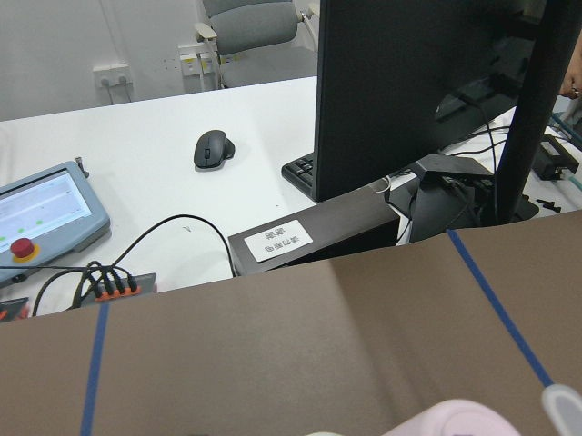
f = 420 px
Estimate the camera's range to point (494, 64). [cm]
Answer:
approximately 52.3 cm
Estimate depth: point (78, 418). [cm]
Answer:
approximately 36.3 cm
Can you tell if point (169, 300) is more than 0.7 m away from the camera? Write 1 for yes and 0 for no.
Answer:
0
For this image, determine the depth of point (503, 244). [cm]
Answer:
approximately 48.0 cm
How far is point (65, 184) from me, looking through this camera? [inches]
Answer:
approximately 28.8 in
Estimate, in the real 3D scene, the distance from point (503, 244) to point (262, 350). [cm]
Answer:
approximately 29.7 cm
